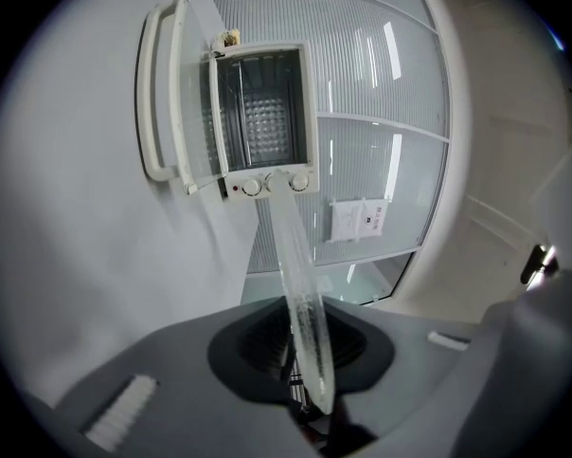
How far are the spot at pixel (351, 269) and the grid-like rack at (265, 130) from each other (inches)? About 84.5 inches
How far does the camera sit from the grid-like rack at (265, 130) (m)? About 0.488 meters
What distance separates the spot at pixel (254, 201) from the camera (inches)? About 32.0 inches
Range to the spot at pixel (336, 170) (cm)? About 79.1 centimeters
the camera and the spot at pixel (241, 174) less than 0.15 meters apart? No
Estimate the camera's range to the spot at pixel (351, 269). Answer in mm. About 2030 millimeters
